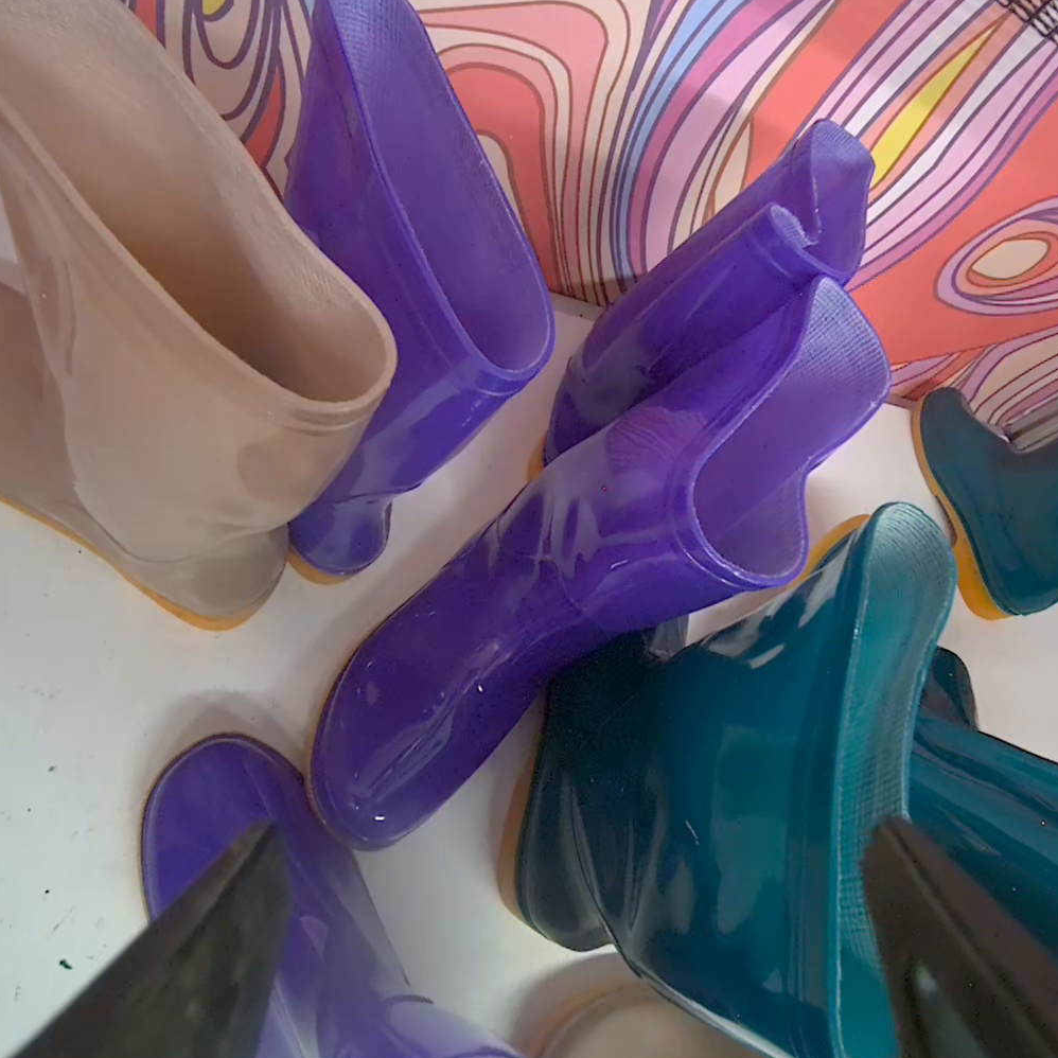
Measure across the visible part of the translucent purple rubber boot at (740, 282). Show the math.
Real size ≈ 26.4 cm
Edge pixels: (544, 459), (873, 163)
Apparent size = √((873 − 544)² + (459 − 163)²) = 443 px
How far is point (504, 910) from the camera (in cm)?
40.1
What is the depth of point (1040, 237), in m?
0.649
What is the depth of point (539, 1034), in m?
0.383
